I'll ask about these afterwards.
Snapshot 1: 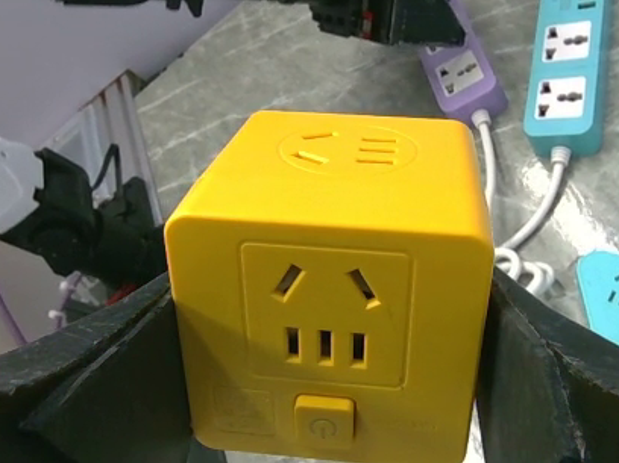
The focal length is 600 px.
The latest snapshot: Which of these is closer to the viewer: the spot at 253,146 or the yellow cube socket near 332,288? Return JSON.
{"estimate": "yellow cube socket near 332,288"}
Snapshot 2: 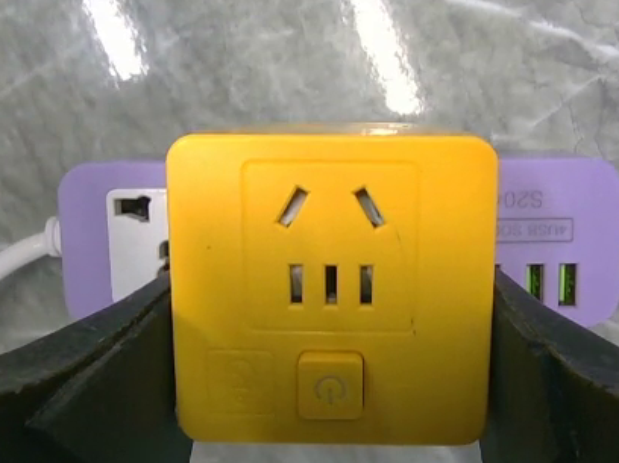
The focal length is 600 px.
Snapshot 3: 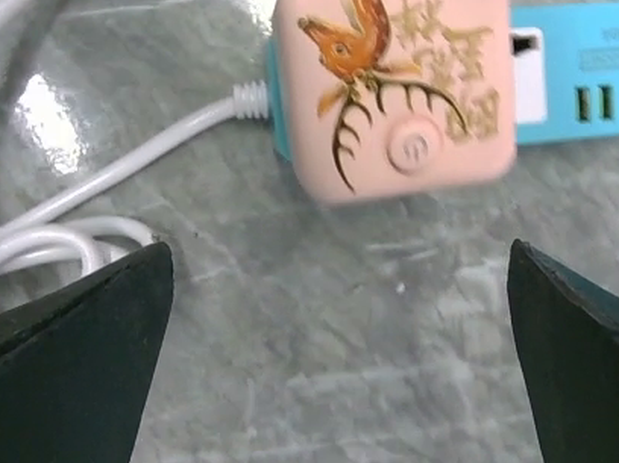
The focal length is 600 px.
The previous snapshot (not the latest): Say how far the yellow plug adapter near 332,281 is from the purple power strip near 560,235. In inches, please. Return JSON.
{"estimate_in": 3.3}
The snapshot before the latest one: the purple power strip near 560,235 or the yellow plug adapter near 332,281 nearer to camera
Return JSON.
{"estimate": "yellow plug adapter"}
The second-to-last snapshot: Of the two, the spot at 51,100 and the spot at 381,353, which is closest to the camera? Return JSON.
{"estimate": "spot at 381,353"}
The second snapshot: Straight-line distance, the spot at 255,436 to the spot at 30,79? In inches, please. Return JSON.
{"estimate_in": 5.9}
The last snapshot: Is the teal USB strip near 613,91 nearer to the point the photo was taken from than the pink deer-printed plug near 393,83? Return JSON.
{"estimate": false}
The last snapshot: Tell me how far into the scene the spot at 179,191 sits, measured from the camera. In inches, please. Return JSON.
{"estimate_in": 9.0}
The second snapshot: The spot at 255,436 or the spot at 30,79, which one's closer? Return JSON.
{"estimate": "spot at 255,436"}
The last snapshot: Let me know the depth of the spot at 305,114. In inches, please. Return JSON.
{"estimate_in": 5.5}
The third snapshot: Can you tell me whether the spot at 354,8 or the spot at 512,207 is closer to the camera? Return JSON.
{"estimate": "spot at 354,8"}
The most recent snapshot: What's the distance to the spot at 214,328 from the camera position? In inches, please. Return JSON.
{"estimate_in": 9.5}
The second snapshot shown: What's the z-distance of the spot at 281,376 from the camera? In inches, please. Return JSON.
{"estimate_in": 4.4}
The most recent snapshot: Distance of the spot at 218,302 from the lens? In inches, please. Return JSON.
{"estimate_in": 9.4}
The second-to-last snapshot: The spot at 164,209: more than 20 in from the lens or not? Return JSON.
{"estimate": false}
